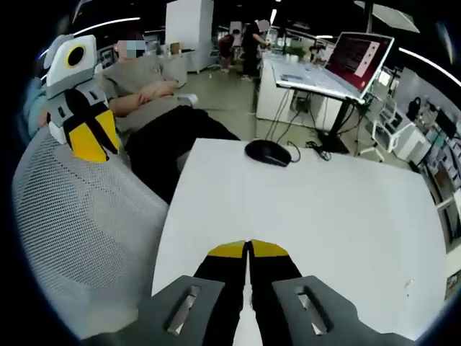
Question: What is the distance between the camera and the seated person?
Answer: 0.645 meters.

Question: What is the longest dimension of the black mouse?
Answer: 0.116 meters.

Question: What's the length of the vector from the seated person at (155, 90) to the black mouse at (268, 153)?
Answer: 0.730 meters.

